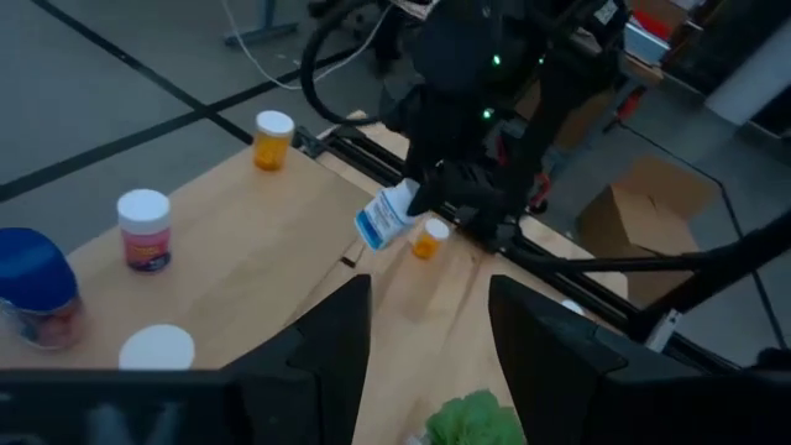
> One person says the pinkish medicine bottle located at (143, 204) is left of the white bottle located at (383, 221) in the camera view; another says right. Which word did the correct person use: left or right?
left
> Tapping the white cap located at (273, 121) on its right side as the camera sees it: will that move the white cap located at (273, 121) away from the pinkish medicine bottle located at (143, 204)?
no
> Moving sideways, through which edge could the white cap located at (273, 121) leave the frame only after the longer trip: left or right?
right
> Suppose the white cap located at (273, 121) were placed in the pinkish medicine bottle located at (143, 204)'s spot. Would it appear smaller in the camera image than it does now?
no
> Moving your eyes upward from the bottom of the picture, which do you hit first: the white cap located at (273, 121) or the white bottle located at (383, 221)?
the white bottle
